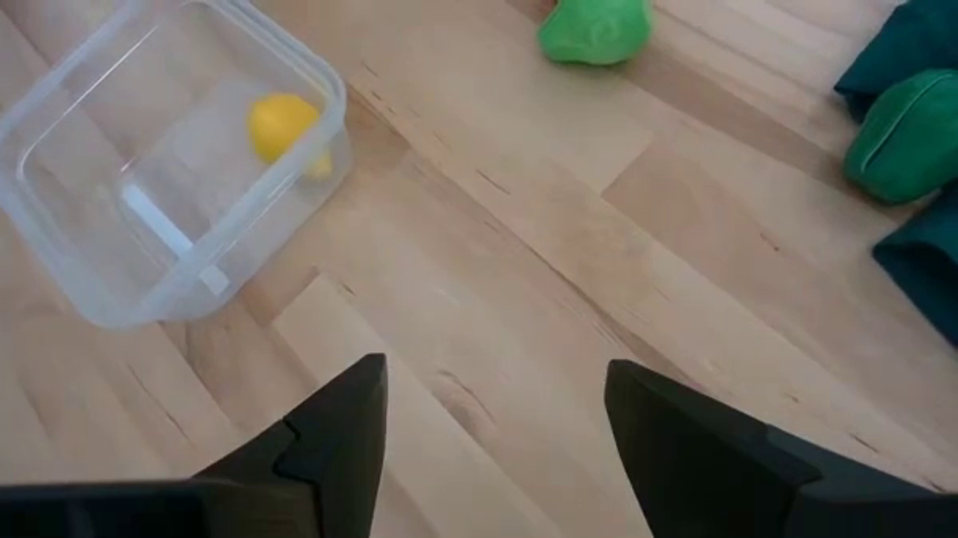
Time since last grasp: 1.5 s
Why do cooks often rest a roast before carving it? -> Resting helps the meat hold on to its juices when it is cut.
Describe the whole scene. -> A black two-fingered gripper is open above a light wooden surface. A clear plastic container with a yellow object in it is on the left. A bright green object is near the top, and a darker green object is on the right with dark teal fabric.
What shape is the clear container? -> Rectangular with rounded corners
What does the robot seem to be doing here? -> It seems to be sorting or picking up colourful items and putting them in a container.
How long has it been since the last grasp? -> 1.5 seconds
How much do the fingers need to go left or right to get in line with the tupperware at pixel 48,209? -> 0.238 m left.
